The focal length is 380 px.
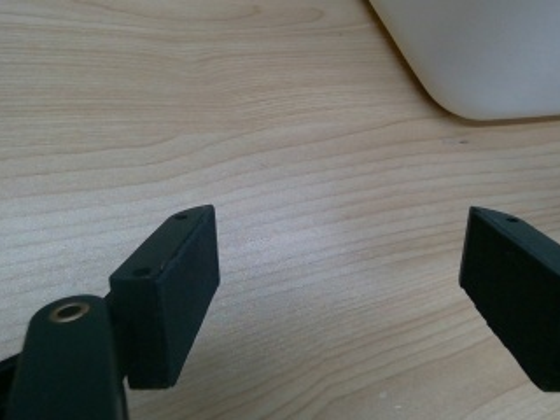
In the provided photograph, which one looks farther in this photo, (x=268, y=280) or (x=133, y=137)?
(x=133, y=137)

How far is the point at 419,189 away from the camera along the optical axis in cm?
18.4

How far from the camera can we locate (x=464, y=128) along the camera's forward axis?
0.21 metres

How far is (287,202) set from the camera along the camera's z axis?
6.53 inches

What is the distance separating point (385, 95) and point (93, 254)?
169 mm

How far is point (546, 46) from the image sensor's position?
0.16 metres

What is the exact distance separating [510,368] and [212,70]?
0.19 m

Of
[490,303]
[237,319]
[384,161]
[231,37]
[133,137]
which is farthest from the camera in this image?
[231,37]

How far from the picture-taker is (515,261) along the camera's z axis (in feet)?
0.25

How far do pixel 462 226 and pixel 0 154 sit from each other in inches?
7.83

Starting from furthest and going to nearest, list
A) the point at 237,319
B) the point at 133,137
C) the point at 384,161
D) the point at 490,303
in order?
1. the point at 384,161
2. the point at 133,137
3. the point at 237,319
4. the point at 490,303

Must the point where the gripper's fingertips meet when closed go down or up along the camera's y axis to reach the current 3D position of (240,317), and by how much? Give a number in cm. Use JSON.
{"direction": "down", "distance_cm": 3.1}

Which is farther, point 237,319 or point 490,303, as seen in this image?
point 237,319

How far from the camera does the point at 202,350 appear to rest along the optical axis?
0.13 meters

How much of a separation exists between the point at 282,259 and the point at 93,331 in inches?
3.71

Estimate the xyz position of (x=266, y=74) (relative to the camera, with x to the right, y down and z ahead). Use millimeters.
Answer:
(-7, -72, 203)

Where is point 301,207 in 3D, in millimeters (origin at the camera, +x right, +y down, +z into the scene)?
(10, -1, 166)

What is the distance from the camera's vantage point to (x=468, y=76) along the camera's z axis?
0.19 m

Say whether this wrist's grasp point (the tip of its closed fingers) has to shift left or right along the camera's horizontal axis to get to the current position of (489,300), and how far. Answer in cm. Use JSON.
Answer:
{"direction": "right", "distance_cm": 3.2}

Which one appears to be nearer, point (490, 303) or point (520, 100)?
point (490, 303)

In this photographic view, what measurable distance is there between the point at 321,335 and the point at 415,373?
3.9 centimetres

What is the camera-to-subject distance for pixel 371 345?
0.14 meters

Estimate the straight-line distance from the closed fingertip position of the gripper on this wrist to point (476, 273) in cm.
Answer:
3.9

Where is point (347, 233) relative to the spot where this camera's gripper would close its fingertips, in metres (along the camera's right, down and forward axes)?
(0.012, 0.003, 0.051)

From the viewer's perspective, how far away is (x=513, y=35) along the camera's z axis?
162 millimetres

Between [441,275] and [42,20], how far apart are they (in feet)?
0.73

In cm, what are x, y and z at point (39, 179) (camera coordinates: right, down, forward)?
(-9.1, -1.2, 14.9)
